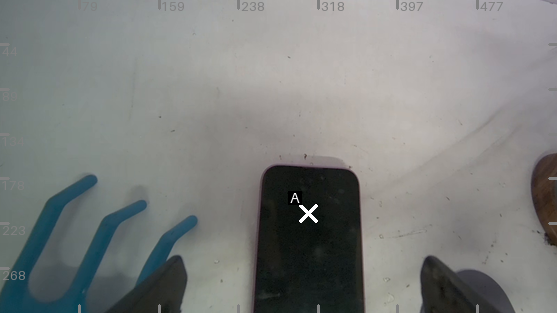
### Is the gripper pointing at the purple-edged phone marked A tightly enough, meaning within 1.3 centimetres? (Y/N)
N.

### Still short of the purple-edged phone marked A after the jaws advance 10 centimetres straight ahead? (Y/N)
N.

